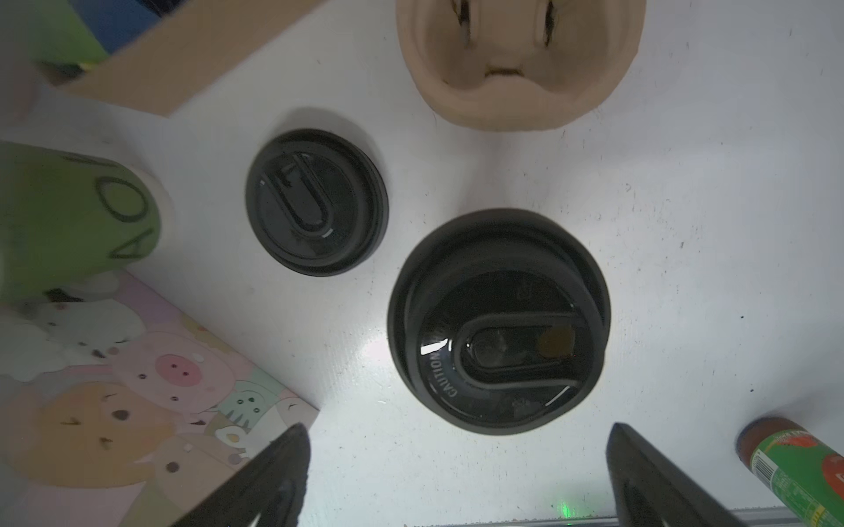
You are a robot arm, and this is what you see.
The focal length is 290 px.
Tell me the horizontal and vertical moves to align the end effector with the black lid at pixel (314, 183). Left: 3.1 in, up: 2.1 in.
How far ahead of the fingertips, in the direction they point, is the black lid at pixel (314, 183)? 4.8 in.
